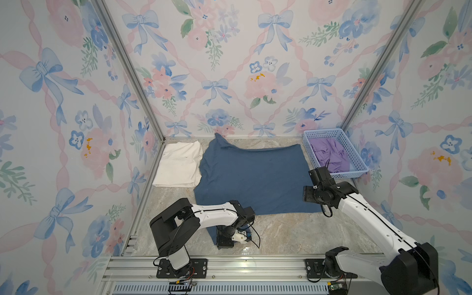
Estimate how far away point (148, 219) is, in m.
0.888
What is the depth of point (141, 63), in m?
0.886
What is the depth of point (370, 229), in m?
0.479
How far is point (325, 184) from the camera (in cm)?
63.3
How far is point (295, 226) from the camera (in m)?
0.874
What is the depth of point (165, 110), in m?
1.102
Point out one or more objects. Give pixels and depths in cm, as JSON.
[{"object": "purple t-shirt in basket", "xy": [327, 151], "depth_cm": 113.1}]
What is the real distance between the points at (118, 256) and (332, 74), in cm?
134.9
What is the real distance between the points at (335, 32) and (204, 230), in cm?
105.7
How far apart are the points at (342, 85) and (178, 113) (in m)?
0.931
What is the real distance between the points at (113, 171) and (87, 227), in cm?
23.1
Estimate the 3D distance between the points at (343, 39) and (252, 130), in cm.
65.4
